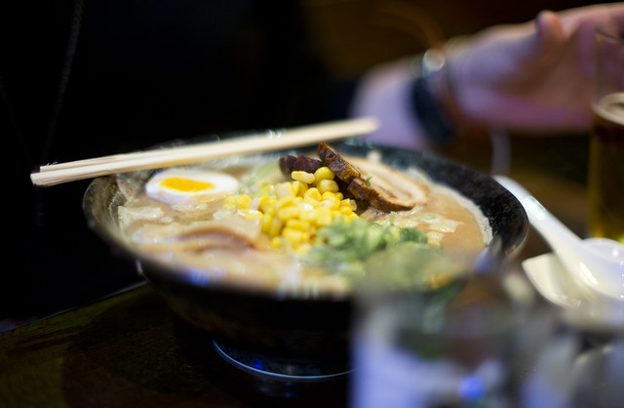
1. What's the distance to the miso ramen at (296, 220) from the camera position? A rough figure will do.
0.36 m
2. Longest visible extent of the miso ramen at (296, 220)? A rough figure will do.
0.17 m
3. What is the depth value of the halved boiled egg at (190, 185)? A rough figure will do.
0.42 m
